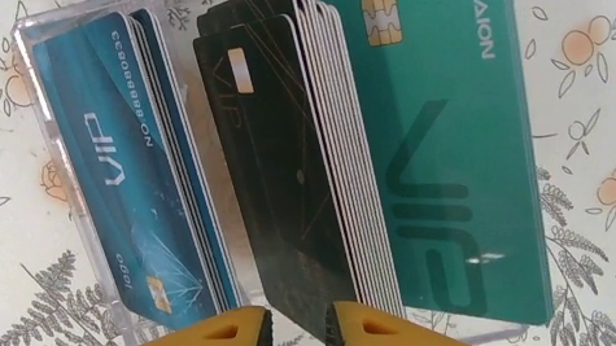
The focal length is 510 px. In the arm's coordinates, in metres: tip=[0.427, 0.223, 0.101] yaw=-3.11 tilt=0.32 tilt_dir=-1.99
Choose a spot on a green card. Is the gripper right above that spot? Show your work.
Green card: pixel (429, 23)
Where the gripper would land: (278, 250)
Gap right in the picture ≈ 0.031 m
Gap up in the picture ≈ 0.056 m
Picture right, in the arm's axes = (cos(yaw), sin(yaw)) = (cos(-3.11), sin(-3.11)) = (-1.000, -0.032)
Picture up, in the arm's axes = (-sin(yaw), cos(yaw)) = (0.032, -1.000)
Move = gap right × picture right + gap up × picture up = 0.031 × (-1.000, -0.032) + 0.056 × (0.032, -1.000) = (-0.029, -0.057) m
New position = tip + move = (0.427, 0.223) + (-0.029, -0.057) = (0.398, 0.166) m
Length of the move = √((-0.029)² + (-0.057)²) = 0.064 m
Lined up (within 0.02 m)? 0.064 ≥ 0.02, so no
